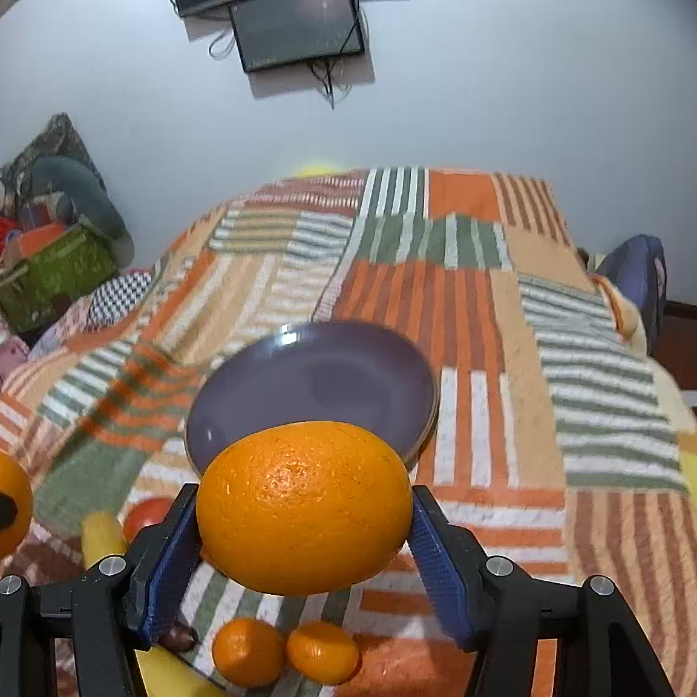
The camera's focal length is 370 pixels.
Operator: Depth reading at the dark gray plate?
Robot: The dark gray plate appears at a camera distance of 29.1 cm.
